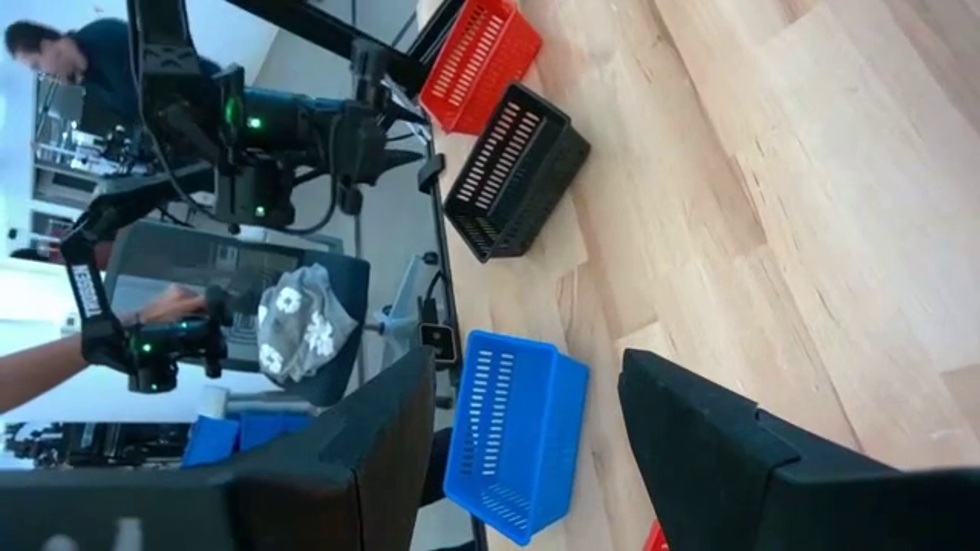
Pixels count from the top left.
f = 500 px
camera to the blue basket near (522, 384) distance pls
Tell me briefly.
=> Measured from the camera, the blue basket near (522, 384) is 18.7 inches away.
